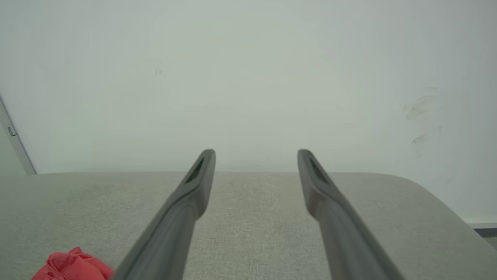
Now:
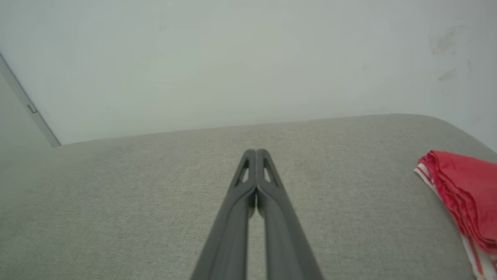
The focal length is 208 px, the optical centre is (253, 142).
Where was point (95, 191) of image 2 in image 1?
[64, 240]
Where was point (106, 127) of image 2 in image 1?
[87, 158]
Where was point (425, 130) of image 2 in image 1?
[399, 196]
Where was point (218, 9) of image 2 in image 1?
[214, 62]
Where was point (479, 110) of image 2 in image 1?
[450, 171]
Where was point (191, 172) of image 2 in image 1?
hidden
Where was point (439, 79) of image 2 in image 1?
[412, 142]
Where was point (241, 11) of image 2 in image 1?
[235, 66]
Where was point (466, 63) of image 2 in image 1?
[437, 128]
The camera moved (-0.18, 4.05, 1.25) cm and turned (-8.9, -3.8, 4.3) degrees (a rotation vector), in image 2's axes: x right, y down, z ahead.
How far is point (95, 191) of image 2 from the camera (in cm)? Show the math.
Same point in image 1: (64, 240)
Lens distortion: too large to triangulate
Estimated depth ≈ 34.0 cm
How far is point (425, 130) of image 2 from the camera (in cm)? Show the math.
Same point in image 1: (399, 196)
Lens distortion: small
Without the rotation = (399, 196) rotated by (8.9, 3.8, -4.3) degrees = (419, 153)
Shift in y = 153 − 130 = 23 px
Pixels from centre = 153 − 142 = 11 px
Depth = (focal length × move down − pixels from centre × move ahead) / shift = (208 × 4.05 − 11 × 1.25) / 23 = (842.4 − 13.75) / 23 = 828.65 / 23 = 36.0 cm
